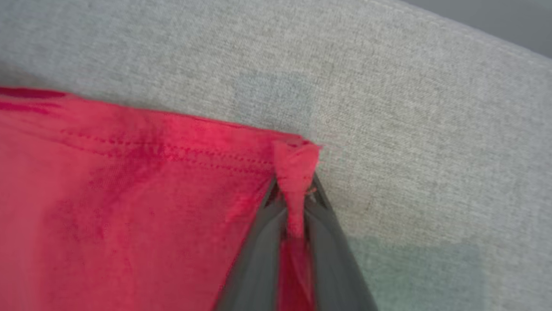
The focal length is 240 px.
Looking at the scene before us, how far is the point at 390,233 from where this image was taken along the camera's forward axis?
87 mm

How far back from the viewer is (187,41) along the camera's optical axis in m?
0.097

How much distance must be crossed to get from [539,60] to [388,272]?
0.113 m

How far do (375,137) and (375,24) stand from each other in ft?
0.157

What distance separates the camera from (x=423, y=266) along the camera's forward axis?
0.283ft

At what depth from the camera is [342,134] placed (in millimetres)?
92

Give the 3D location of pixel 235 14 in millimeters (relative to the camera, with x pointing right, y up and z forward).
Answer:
(-17, 59, 95)

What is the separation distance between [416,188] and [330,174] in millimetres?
34

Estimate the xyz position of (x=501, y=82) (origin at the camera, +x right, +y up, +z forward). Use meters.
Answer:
(0.094, 0.030, 0.090)

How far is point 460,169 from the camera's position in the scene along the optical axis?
88mm

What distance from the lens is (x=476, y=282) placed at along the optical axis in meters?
0.086

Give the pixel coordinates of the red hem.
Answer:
(195, 150)

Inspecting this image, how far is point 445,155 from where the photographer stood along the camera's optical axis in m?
0.089

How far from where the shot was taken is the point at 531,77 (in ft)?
0.296

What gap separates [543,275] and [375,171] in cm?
8.3
